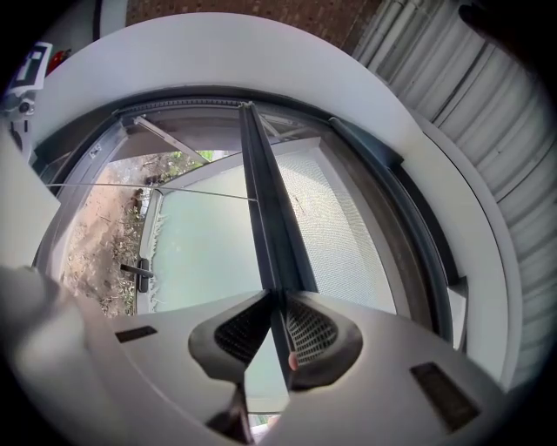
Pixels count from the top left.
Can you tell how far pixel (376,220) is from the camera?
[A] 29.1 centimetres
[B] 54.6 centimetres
A
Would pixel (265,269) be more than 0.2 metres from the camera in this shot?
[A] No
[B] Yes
A
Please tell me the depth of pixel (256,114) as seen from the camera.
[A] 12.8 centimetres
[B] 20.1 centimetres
B
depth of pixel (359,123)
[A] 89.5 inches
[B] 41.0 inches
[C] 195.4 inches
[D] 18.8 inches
D
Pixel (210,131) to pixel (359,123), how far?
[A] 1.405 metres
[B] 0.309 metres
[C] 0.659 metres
C
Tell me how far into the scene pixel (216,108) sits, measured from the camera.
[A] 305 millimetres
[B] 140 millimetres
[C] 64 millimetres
A
